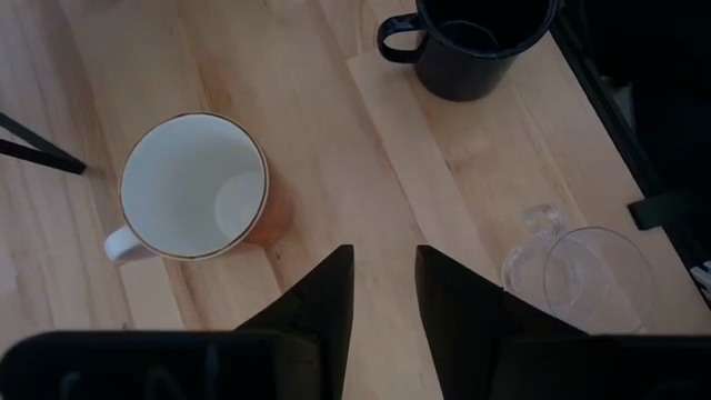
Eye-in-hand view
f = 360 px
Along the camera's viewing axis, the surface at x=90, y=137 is 0.354 m out.
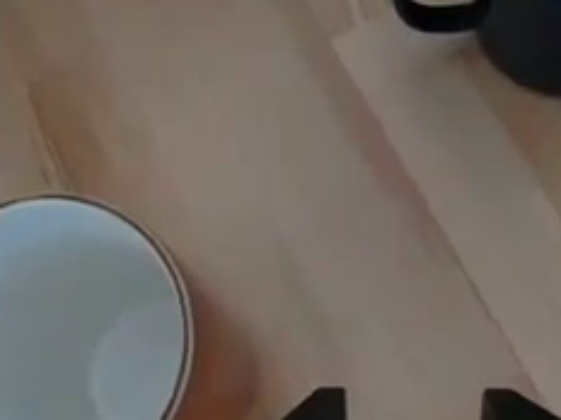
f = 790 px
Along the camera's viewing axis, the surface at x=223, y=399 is 0.335 m out.
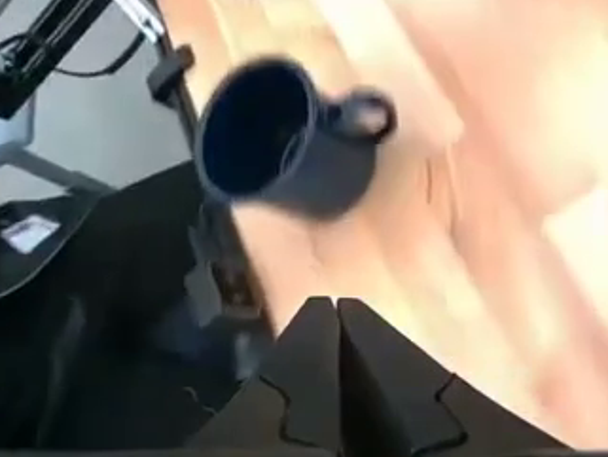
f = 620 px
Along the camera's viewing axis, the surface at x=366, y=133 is 0.408 m out.
